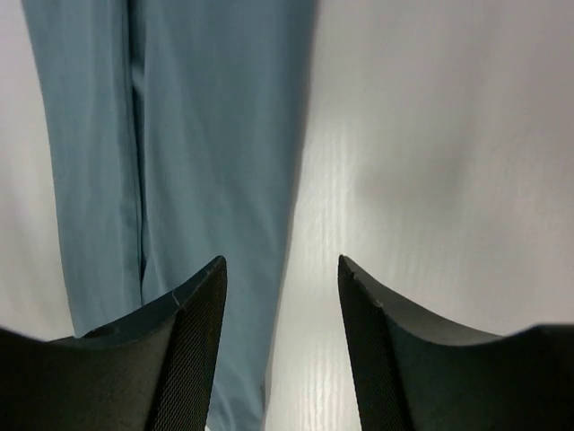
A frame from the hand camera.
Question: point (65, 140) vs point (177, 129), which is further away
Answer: point (65, 140)

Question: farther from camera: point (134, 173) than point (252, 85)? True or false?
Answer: True

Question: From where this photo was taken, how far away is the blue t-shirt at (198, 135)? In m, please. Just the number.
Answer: 0.237

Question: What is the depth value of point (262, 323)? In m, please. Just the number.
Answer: 0.261

